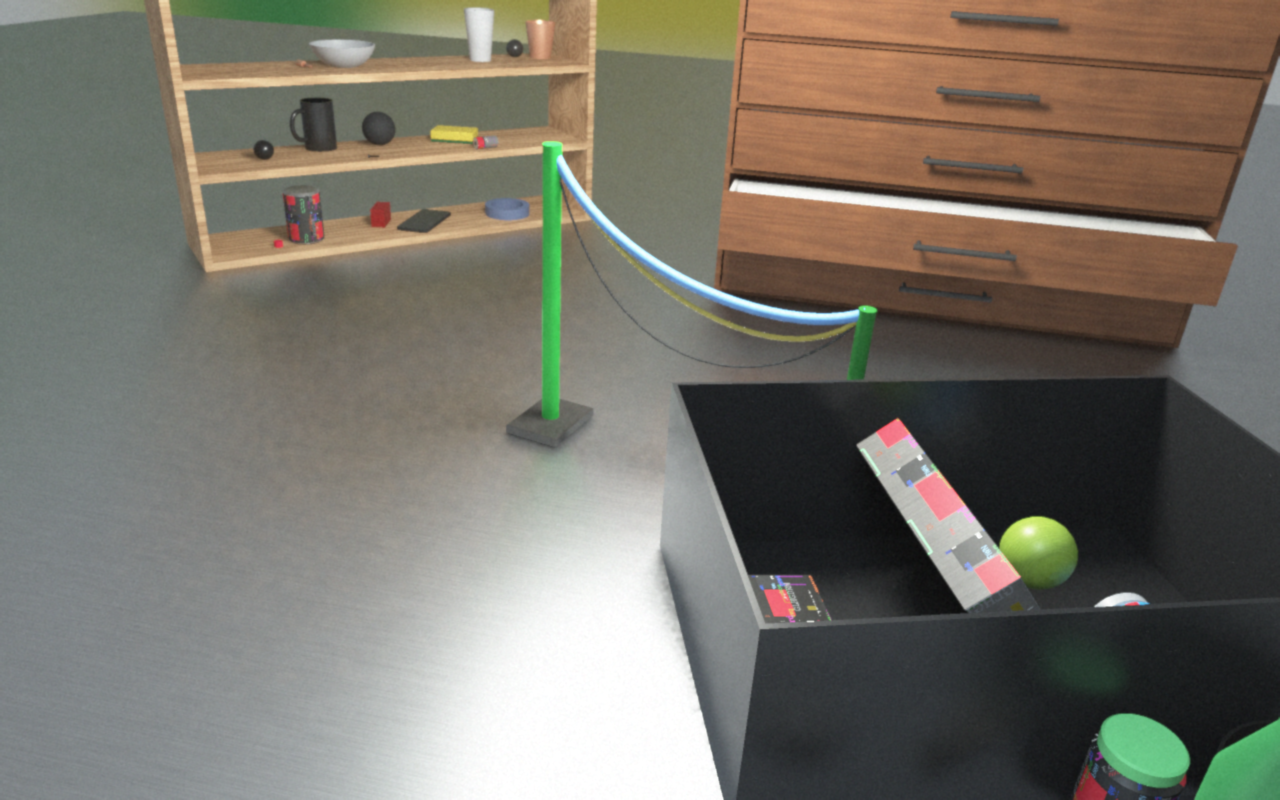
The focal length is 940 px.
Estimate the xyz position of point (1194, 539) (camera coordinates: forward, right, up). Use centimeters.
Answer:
(106.8, 63.3, -15.9)

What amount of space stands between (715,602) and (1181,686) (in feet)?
1.269

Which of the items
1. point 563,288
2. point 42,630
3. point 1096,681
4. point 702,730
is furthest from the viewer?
point 563,288

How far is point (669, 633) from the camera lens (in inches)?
39.11

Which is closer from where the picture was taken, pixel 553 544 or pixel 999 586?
pixel 999 586

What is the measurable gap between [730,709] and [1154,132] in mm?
1353

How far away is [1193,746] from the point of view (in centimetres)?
80.8

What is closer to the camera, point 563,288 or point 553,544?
point 553,544

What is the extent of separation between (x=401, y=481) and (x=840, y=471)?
1.847 ft

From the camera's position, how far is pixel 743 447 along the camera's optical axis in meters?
1.075

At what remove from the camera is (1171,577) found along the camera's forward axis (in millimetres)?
1107

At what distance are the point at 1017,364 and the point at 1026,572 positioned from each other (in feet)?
2.692

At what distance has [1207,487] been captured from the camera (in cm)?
104.7

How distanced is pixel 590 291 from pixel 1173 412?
1.084 m

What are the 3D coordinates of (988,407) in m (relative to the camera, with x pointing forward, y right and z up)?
(1.094, 0.407, -0.009)

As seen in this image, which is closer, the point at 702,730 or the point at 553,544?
the point at 702,730

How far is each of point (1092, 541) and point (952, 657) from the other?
566 millimetres

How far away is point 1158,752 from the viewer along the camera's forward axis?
72.2 centimetres

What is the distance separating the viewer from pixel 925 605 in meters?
1.051

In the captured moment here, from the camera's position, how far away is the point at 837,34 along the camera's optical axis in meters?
1.636

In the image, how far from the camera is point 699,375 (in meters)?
1.554

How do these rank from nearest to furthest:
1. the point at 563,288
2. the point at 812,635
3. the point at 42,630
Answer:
the point at 812,635 < the point at 42,630 < the point at 563,288

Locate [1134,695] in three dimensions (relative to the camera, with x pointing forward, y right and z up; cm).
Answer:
(76.7, 40.5, -24.2)
